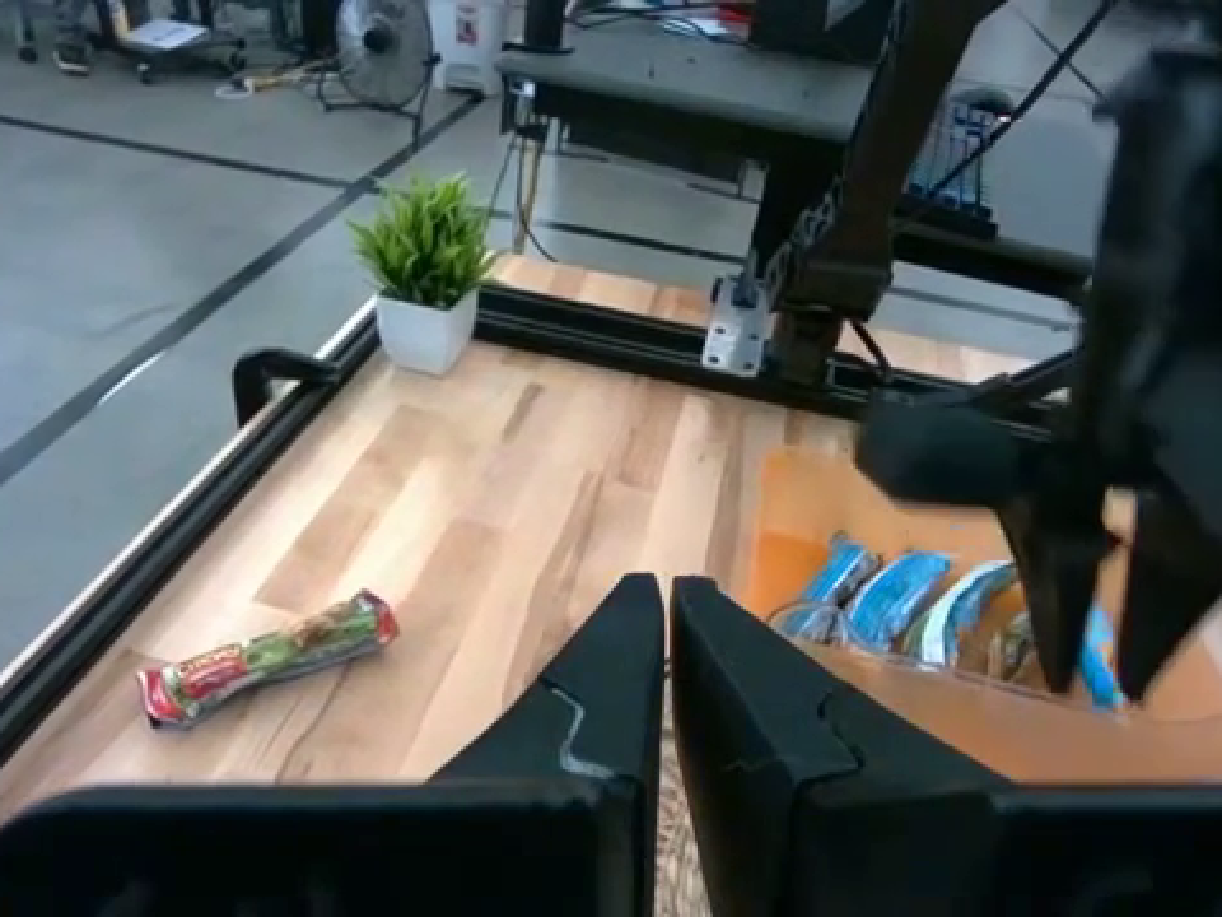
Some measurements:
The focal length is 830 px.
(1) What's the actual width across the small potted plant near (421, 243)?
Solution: 9.3 centimetres
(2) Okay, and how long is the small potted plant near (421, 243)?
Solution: 14.4 centimetres
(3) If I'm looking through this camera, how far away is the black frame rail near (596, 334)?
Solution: 75.6 centimetres
